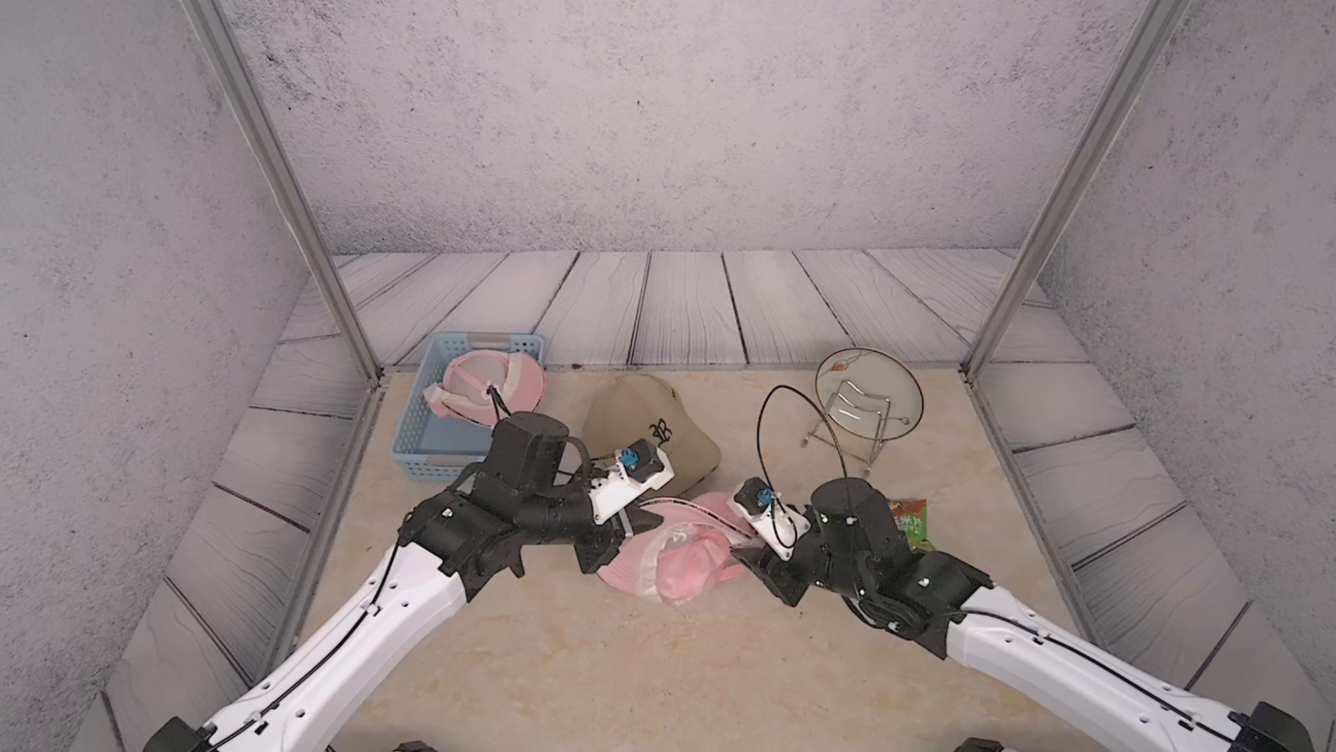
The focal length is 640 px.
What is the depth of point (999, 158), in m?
0.959
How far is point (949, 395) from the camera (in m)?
1.192
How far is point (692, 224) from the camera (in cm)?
103.8
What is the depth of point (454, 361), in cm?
116.5
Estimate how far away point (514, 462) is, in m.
0.554
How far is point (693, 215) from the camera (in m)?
1.031
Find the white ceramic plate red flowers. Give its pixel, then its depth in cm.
(869, 395), 101.3 cm
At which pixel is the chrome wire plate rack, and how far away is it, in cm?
(856, 424), 109.2 cm
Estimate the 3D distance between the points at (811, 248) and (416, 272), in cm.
68.0
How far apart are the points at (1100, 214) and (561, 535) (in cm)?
91.6
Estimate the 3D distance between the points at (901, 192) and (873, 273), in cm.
15.3
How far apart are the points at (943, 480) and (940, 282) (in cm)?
35.2
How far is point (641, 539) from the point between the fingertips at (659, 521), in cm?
3.0
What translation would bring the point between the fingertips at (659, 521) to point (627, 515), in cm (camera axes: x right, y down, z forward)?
-3.5, -1.8, -7.0
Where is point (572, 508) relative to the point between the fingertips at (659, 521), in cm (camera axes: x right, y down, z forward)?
-8.9, -2.7, -8.9
